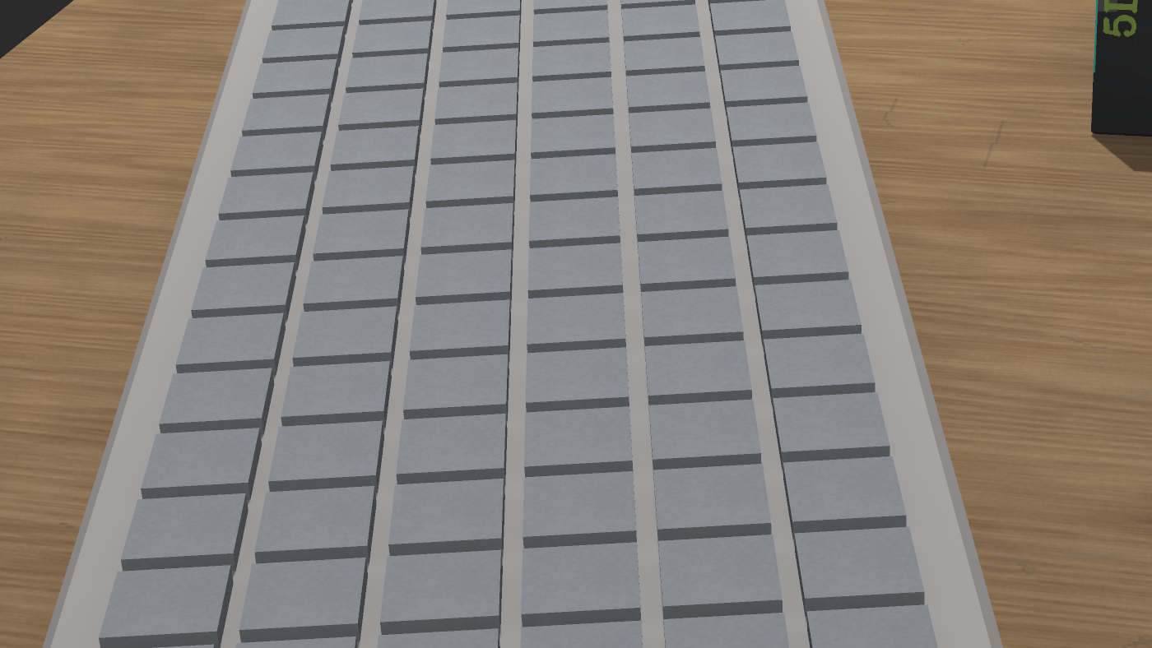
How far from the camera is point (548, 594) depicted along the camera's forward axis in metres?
0.332

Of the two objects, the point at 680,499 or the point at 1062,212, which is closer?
the point at 680,499

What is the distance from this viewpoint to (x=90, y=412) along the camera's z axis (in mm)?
419

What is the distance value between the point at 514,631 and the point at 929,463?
0.071 metres

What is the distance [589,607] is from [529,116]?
176 millimetres

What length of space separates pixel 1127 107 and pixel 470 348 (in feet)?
0.542

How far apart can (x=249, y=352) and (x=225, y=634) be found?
0.248ft

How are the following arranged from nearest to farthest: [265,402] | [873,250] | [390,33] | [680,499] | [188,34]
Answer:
1. [680,499]
2. [265,402]
3. [873,250]
4. [390,33]
5. [188,34]

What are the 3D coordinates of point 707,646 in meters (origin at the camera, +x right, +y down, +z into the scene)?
(0.017, 0.042, 0.319)

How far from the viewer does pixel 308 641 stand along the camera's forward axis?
326 millimetres

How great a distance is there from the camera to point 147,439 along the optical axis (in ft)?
1.252

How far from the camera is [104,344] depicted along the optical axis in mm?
441

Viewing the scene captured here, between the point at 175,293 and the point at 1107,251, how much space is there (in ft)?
0.554

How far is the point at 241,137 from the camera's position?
1.565ft

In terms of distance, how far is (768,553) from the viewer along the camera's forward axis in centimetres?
33.7

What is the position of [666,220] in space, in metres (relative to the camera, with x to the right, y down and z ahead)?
(0.016, -0.018, 0.432)

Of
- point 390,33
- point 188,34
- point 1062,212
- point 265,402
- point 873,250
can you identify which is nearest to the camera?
point 265,402

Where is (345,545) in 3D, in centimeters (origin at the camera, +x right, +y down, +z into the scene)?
(-3.3, 3.1, 34.6)

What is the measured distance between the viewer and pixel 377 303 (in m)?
0.413

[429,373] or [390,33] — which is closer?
[429,373]

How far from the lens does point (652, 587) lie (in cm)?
33.7

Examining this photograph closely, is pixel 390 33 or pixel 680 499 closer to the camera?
pixel 680 499

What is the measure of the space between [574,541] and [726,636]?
3.3 cm
